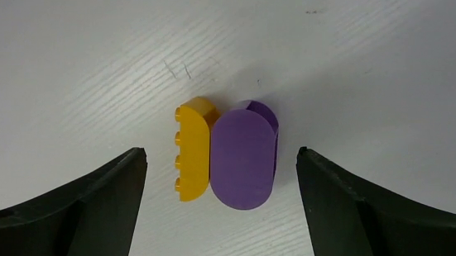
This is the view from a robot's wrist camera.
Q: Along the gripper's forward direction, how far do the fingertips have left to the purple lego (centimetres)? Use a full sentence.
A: Along where the gripper points, the separation between its tips and the purple lego is 2.5 centimeters.
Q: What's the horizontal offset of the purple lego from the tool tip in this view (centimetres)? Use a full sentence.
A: The off-center distance of the purple lego from the gripper centerline is 1.4 centimeters right.
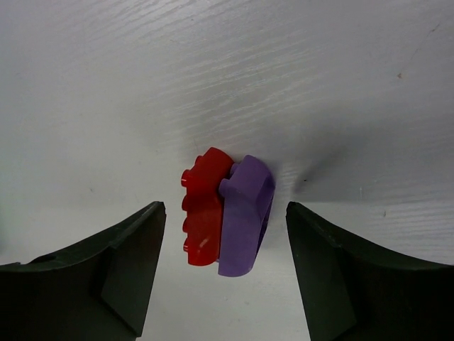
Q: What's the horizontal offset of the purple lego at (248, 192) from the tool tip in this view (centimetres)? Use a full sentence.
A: The off-center distance of the purple lego from the gripper centerline is 1.1 centimeters right.
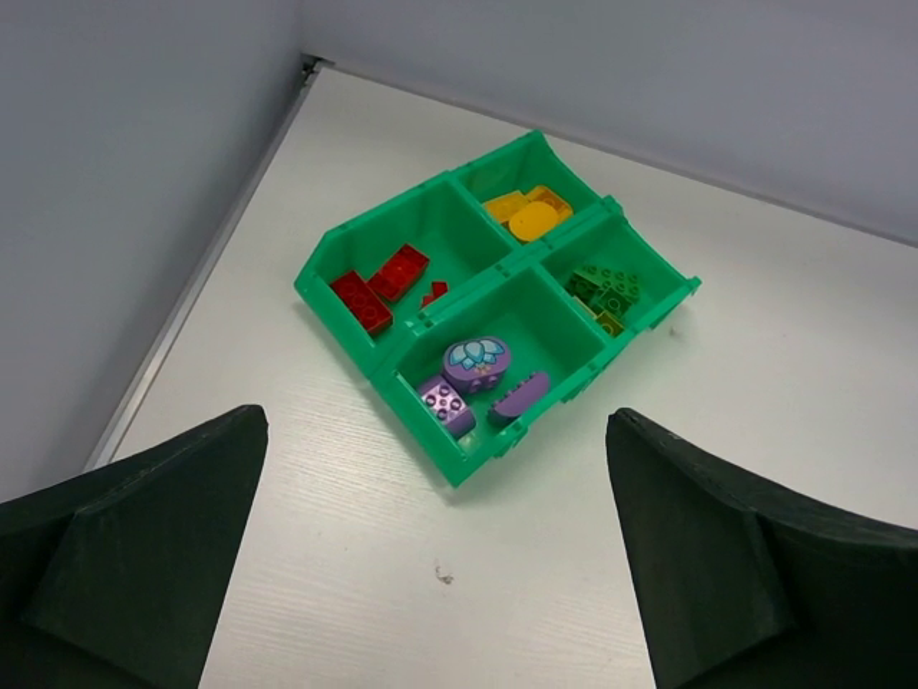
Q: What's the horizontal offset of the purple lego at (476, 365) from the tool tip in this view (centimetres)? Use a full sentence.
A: The off-center distance of the purple lego at (476, 365) from the gripper centerline is 2.5 centimeters right.
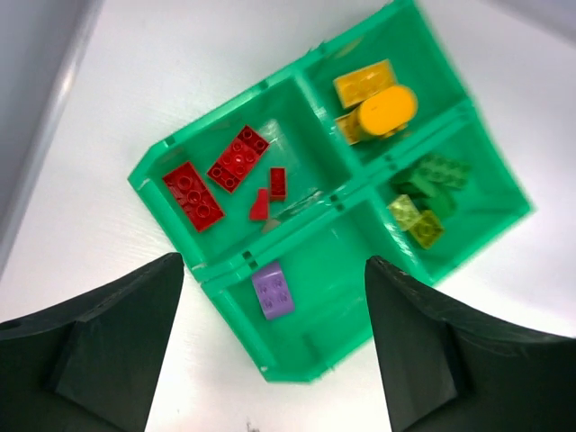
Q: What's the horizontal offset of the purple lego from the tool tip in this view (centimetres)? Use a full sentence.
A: The off-center distance of the purple lego from the gripper centerline is 1.1 centimeters left.
